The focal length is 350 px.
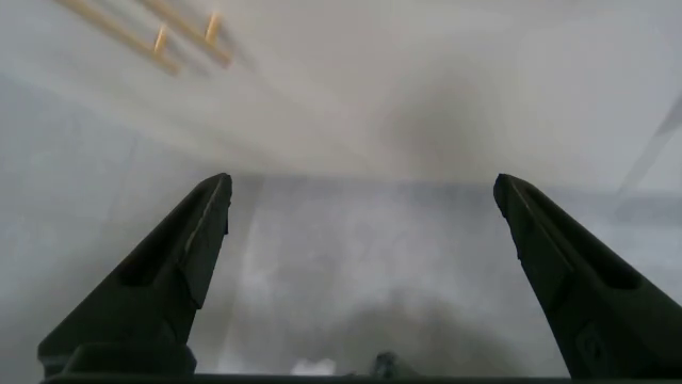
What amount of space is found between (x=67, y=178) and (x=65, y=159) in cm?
3.5

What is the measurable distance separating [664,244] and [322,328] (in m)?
0.681

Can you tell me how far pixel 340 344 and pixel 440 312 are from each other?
249 mm

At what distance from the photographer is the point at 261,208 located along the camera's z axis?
1005mm

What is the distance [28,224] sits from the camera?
598mm

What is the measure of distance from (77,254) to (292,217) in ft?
1.625

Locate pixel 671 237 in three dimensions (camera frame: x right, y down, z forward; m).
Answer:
(0.543, 0.076, 0.561)

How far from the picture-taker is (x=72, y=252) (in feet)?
2.142

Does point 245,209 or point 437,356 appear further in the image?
point 245,209

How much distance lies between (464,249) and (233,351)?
66.2cm

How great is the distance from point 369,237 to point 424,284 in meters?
0.176

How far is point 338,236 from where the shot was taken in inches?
35.42

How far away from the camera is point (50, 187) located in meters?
0.615

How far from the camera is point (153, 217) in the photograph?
2.512ft

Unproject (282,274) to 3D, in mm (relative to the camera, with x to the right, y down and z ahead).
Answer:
(-150, 228, 949)

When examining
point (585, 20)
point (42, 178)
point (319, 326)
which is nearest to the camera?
point (585, 20)

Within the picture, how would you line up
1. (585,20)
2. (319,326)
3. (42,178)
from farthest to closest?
(319,326) > (42,178) > (585,20)

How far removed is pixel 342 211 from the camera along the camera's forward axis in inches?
36.03

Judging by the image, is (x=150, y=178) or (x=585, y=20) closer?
(x=585, y=20)

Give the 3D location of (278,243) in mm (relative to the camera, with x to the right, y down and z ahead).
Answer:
(-168, 150, 990)

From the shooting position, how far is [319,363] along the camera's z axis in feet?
2.687

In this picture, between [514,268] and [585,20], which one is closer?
[585,20]

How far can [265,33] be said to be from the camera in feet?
0.974
